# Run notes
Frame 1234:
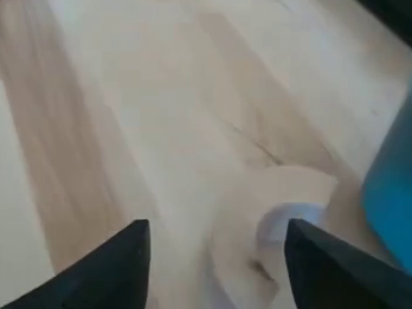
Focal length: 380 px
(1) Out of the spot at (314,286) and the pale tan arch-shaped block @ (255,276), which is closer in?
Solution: the spot at (314,286)
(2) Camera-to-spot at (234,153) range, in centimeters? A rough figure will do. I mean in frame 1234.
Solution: about 20 cm
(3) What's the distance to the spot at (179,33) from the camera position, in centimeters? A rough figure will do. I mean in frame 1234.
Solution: about 27 cm
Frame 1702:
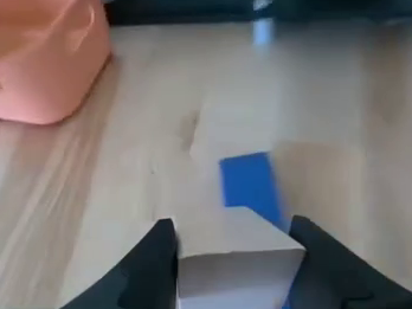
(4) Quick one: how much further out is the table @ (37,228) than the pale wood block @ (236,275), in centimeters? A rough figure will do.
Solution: about 13 cm
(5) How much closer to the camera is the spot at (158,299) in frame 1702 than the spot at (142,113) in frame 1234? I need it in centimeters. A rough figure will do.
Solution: 15 cm
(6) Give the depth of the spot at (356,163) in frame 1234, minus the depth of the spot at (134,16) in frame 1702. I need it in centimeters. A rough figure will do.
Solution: -9 cm
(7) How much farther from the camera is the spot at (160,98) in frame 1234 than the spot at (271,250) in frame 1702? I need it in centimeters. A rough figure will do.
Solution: 14 cm
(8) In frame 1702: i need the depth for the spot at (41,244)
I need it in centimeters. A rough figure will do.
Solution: about 20 cm
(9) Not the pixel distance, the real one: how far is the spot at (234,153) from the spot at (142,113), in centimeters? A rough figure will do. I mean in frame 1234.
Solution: about 6 cm
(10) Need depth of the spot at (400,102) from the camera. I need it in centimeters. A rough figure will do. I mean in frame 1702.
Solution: about 23 cm
